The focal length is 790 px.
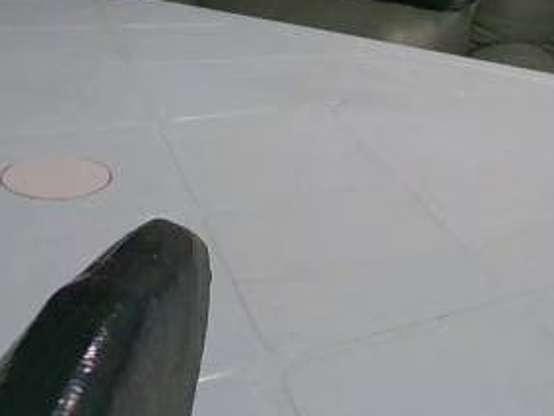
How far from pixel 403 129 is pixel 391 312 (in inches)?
8.00

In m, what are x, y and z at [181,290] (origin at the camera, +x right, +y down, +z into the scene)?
(-0.010, 0.009, 0.089)

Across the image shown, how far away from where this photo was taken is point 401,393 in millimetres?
232

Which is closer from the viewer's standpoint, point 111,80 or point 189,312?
point 189,312

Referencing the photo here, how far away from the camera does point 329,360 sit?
0.243m

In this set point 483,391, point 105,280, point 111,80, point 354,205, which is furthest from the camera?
point 111,80

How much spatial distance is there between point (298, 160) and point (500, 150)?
12.0 cm

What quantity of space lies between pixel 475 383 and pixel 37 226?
172 millimetres

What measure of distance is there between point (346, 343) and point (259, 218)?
0.301 ft

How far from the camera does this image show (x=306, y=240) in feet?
1.034

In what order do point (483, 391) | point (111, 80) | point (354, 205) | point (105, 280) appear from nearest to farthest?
point (105, 280), point (483, 391), point (354, 205), point (111, 80)

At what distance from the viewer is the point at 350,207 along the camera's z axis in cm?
34.8

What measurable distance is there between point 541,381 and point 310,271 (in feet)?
0.304

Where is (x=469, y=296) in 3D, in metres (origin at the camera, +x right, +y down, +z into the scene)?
(0.070, 0.032, 0.284)

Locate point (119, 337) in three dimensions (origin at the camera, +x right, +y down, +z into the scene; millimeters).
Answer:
(-14, 12, 72)

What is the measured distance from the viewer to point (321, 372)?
0.781ft

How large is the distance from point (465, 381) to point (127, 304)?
182 millimetres

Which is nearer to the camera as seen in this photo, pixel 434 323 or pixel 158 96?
pixel 434 323

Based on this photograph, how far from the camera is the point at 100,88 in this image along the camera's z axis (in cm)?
47.2

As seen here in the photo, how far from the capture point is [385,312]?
0.271 metres

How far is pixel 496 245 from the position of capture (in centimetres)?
32.5

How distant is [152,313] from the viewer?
0.258 feet
